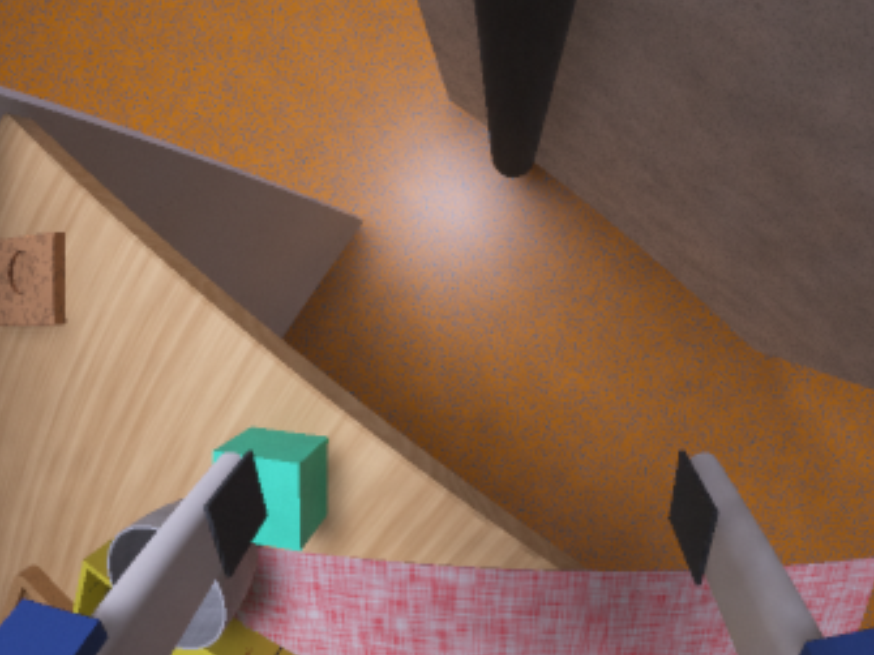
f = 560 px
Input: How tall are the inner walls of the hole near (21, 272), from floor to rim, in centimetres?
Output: 0.4
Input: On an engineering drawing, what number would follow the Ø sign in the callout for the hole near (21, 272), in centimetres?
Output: 2.5
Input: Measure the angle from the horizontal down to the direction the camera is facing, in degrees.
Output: 82
